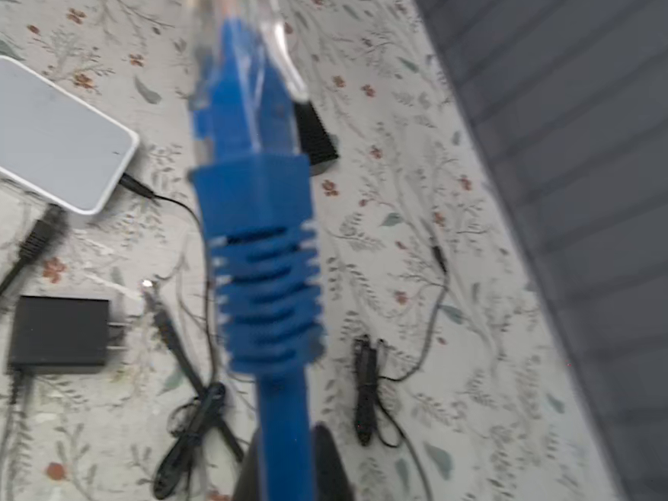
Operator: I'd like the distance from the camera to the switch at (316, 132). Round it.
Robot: Approximately 44 centimetres.
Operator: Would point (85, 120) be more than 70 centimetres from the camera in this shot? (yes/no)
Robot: No.
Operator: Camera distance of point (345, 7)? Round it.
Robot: Approximately 57 centimetres.
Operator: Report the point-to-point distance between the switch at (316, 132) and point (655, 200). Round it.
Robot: Approximately 34 centimetres.
